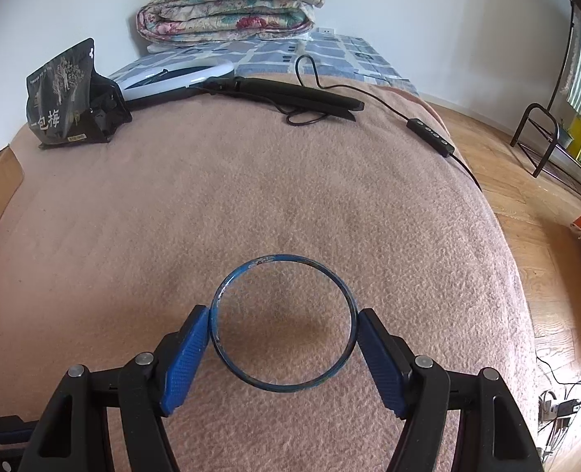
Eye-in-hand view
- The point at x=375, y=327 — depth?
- Approximately 9.7 cm.
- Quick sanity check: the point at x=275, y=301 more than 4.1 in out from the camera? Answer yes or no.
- yes
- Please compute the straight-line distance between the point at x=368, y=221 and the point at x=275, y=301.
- roughly 8.8 cm
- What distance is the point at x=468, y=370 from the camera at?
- Depth: 10.9 cm.
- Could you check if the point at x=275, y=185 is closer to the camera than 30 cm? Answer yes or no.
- yes
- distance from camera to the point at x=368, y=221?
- It's 17.4 cm away.
